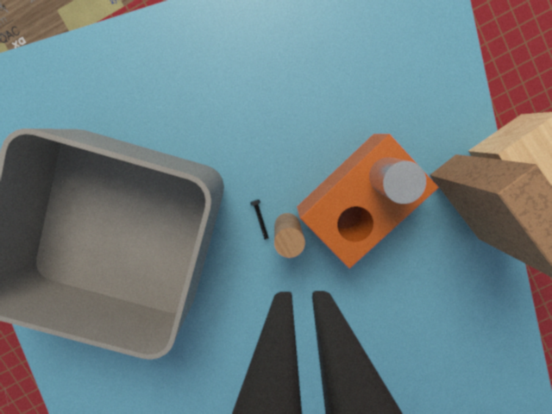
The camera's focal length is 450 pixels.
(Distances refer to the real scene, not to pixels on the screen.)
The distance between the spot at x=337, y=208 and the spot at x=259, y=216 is 6.4 centimeters.
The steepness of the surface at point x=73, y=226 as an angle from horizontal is 0°.
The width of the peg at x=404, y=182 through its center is 2.2 centimeters.
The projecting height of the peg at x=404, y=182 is 3.6 centimeters.
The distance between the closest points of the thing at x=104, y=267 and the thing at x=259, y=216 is 2.0 centimeters.
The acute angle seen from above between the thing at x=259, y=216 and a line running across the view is 73°.
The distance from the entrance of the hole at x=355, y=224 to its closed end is 3.9 centimeters.
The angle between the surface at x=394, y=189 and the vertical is 90°.
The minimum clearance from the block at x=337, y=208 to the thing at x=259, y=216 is 2.4 centimeters.
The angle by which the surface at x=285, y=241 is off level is 0°.
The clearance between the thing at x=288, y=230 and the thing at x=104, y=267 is 4.0 centimeters.
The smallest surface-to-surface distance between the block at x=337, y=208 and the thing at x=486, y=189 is 0.9 centimeters.
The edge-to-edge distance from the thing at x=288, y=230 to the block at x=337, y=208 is 0.5 centimeters.
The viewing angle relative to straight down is 9°.
